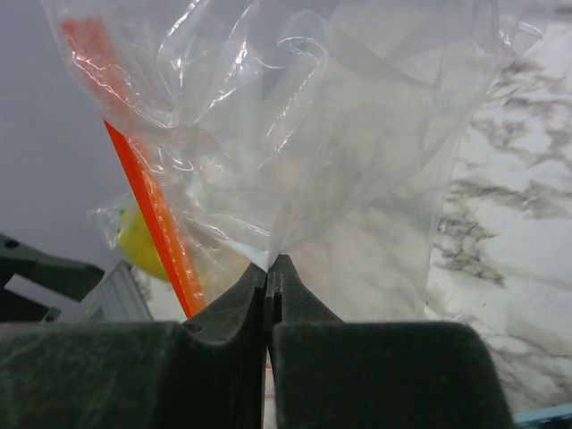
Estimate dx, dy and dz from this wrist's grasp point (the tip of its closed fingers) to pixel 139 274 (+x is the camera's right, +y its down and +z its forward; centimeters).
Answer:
(-29.0, 10.0, 55.5)

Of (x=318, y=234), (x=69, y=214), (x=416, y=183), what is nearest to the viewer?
(x=416, y=183)

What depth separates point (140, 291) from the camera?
0.680m

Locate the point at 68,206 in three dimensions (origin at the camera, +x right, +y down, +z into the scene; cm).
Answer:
(-40.3, -1.7, 64.0)

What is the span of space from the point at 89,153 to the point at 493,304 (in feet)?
2.128

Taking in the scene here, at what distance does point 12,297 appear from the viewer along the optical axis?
0.273m

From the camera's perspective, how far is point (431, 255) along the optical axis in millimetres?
406

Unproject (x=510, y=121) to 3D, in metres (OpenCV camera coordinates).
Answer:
(0.269, -0.113, 0.419)

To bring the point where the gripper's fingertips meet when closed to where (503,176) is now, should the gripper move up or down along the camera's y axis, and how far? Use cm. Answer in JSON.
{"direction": "up", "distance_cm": 6.3}

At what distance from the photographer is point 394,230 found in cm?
44.4

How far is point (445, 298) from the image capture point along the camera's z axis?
378 mm

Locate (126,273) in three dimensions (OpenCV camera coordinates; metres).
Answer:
(-0.338, 0.121, 0.735)

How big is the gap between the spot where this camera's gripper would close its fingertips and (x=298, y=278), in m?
0.039

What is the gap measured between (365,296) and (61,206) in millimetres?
557

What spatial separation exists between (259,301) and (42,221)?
687mm

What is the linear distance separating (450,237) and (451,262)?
0.098ft

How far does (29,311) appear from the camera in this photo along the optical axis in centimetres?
28.2

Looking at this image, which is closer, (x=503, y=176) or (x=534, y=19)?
(x=503, y=176)

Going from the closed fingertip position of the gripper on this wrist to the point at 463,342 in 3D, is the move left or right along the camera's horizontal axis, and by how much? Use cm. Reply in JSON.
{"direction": "right", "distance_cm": 2.4}

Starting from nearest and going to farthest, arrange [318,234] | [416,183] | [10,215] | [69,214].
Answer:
[416,183] → [318,234] → [10,215] → [69,214]

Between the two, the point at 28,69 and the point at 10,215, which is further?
the point at 10,215

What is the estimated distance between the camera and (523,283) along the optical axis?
0.345 meters

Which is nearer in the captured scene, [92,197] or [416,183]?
[416,183]

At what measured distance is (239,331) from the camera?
7.1 centimetres

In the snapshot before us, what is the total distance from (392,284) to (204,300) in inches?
11.98

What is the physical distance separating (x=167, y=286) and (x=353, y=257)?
36.3cm

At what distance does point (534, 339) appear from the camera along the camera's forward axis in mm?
321
